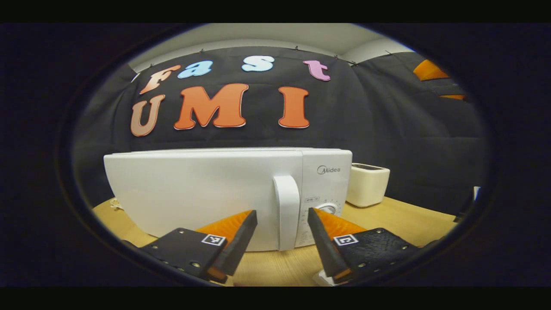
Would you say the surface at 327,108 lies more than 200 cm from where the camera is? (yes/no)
No

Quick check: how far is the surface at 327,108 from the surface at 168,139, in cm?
About 92.1 cm

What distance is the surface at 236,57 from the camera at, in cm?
About 56.3 cm

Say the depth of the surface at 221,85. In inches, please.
About 23.2 in

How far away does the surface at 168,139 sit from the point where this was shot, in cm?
About 58.4 cm

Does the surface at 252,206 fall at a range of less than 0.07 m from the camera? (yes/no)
No

